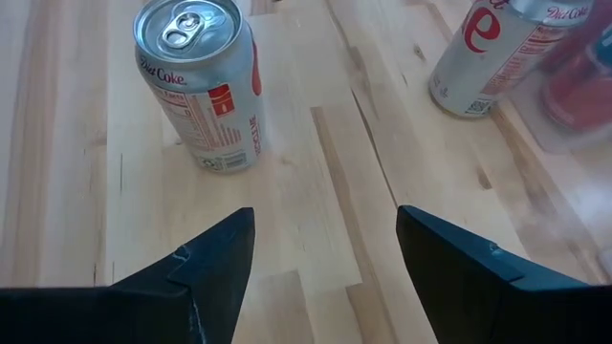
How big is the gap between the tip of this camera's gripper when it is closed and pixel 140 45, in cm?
13.0

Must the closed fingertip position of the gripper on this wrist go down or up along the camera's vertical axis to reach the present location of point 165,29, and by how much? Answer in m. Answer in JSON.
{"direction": "up", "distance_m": 0.091}

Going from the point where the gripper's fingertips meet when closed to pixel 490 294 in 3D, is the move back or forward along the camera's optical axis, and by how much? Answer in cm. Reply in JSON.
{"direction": "back", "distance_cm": 4.2}

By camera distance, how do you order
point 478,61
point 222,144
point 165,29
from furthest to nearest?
1. point 478,61
2. point 222,144
3. point 165,29

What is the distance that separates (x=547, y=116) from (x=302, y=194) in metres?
0.25

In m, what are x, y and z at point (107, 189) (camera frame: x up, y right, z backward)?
(-0.014, -0.158, -0.247)

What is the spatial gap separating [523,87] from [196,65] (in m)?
0.32

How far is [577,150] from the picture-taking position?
0.928 ft

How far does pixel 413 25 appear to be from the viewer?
1.114ft

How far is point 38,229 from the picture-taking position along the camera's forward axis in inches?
9.12

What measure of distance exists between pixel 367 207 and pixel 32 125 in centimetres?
29.7

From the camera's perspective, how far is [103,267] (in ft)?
0.73

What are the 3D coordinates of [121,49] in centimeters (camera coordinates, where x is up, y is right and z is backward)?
(12.3, -18.3, -30.7)

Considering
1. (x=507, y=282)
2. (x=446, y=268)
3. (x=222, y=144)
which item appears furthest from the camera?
(x=222, y=144)

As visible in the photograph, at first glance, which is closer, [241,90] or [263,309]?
[241,90]

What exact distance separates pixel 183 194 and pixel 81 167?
0.09m

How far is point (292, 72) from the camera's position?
305 millimetres

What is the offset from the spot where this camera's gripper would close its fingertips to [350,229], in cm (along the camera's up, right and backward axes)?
(-2.7, 2.6, -13.5)

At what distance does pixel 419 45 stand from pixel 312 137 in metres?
0.16

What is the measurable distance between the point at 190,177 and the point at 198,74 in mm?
121

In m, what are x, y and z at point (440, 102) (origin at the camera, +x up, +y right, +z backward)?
(0.065, 0.127, -0.288)

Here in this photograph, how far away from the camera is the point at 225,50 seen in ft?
0.51

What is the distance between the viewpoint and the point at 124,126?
0.27 m

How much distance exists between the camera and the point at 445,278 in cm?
8.4

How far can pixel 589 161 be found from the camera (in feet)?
0.91

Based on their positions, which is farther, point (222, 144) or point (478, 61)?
point (478, 61)

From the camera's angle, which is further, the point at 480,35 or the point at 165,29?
the point at 480,35
